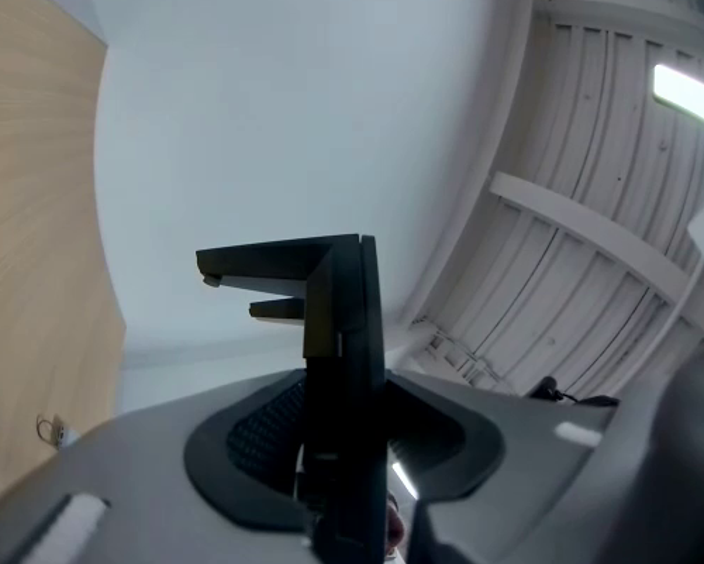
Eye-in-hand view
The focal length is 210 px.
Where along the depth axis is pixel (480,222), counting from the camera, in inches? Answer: 54.7
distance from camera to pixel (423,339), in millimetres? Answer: 1799
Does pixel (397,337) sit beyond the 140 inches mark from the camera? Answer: no
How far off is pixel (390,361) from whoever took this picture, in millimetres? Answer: 1663
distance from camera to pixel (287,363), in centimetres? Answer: 115.6
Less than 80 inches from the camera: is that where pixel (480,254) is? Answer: yes
